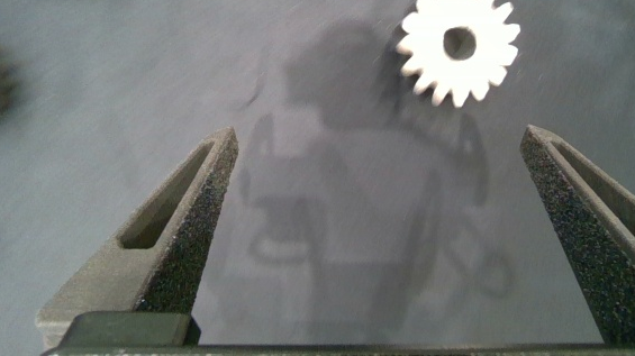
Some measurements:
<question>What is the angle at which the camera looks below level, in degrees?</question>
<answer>72</answer>
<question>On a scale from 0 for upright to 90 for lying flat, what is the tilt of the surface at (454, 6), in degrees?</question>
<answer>86</answer>
